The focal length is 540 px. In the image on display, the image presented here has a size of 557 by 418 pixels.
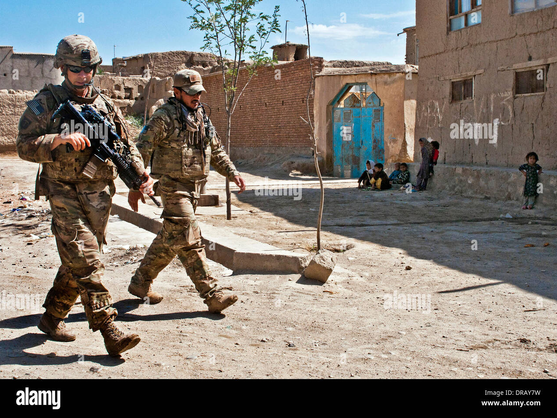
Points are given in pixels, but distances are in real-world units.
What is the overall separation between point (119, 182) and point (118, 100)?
8.71 m

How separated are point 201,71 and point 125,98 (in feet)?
14.4

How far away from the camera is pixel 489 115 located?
35.7 ft

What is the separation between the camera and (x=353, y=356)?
309 centimetres

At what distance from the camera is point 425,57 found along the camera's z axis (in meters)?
12.9

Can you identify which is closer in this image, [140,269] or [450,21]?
[140,269]

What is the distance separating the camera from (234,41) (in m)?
8.69

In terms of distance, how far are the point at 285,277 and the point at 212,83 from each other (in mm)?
19411

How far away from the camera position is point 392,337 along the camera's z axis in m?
3.44

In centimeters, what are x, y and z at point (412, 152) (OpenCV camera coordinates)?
(402, -170, 1620)

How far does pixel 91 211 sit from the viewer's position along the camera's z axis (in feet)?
10.2

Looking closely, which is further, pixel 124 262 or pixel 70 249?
pixel 124 262

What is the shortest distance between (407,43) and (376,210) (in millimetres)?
24067

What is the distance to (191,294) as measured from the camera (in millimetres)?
4437

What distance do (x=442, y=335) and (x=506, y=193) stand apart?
7233mm

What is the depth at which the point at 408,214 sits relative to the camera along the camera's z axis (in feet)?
29.6

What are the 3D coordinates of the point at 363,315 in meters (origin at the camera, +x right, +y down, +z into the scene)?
(0.61, 0.77, 3.91)

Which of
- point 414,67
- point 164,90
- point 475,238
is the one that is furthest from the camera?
point 164,90

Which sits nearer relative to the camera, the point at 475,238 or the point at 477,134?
the point at 475,238

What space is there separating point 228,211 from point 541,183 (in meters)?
5.18

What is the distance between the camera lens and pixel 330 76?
16.9m

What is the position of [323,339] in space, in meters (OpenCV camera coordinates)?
(0.28, 0.82, 3.39)

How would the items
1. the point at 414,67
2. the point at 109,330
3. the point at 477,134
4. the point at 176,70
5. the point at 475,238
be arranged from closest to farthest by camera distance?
the point at 109,330 → the point at 475,238 → the point at 477,134 → the point at 414,67 → the point at 176,70
